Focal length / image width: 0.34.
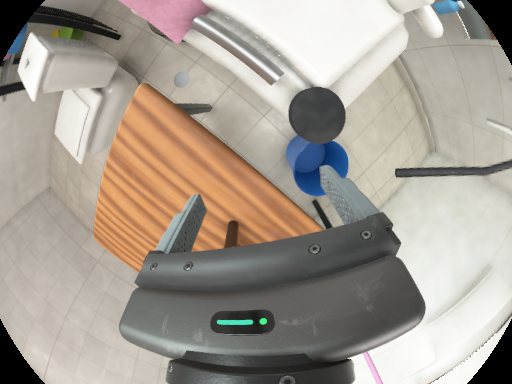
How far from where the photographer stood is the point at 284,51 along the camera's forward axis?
0.665 feet

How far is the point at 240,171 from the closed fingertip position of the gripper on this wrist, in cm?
23.7

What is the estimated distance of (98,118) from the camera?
666 mm

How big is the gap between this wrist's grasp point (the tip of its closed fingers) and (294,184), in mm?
1179

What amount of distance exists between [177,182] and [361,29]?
1.687 ft

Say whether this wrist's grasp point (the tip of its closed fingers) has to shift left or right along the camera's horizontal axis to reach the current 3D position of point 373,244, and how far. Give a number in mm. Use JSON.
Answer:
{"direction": "right", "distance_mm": 38}

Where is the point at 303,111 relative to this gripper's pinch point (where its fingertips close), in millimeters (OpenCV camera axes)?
(74, -129, 99)

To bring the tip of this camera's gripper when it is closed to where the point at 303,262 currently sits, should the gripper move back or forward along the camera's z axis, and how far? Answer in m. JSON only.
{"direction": "back", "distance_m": 0.100}

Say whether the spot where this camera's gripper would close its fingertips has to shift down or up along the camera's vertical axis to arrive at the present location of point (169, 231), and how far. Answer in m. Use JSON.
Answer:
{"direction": "down", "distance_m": 0.031}

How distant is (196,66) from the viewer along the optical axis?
86.7 cm

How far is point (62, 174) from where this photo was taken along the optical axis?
1.133 meters

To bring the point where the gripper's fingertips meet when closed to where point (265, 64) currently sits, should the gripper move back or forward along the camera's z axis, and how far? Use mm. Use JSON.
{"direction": "forward", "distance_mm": 59}

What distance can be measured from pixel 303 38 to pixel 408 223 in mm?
1616

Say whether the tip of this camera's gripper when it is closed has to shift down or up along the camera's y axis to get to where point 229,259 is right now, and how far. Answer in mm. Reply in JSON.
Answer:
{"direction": "down", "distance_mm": 28}

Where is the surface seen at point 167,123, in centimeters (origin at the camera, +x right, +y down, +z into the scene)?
(-19.4, -15.0, 32.2)

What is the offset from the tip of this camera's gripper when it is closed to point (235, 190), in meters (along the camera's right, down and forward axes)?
(-0.052, -0.001, 0.252)

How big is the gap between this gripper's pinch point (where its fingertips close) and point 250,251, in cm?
9.3

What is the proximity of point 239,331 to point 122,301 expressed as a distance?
7.933 ft

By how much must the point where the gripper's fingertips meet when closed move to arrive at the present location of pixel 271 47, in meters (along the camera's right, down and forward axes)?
(0.022, -0.230, 0.055)

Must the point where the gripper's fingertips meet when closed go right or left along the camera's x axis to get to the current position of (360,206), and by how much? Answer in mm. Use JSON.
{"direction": "right", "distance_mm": 55}
